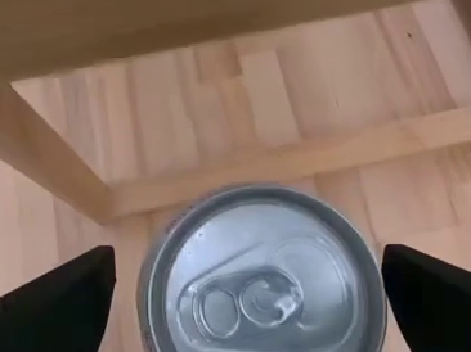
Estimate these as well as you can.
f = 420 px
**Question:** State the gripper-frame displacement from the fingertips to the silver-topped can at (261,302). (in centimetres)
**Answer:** 0.1 cm right, 0.4 cm down, 1.3 cm back

